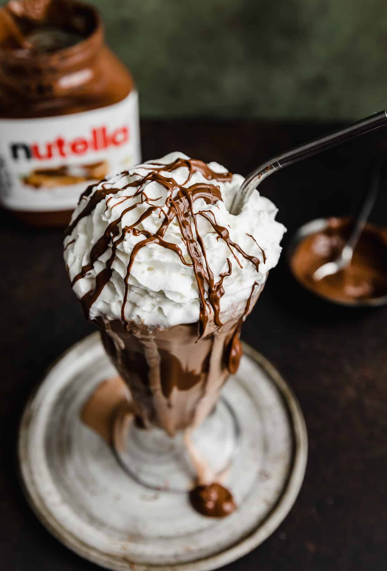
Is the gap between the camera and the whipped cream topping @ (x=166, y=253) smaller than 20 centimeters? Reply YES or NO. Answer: NO
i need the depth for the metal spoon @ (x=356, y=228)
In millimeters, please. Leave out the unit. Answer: 557
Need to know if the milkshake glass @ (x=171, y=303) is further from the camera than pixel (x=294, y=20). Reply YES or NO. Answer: NO
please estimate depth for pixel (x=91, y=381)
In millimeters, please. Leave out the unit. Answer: 489
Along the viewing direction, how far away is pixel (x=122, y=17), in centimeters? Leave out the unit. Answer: 63.2
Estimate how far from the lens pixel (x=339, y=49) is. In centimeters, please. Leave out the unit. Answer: 64.5
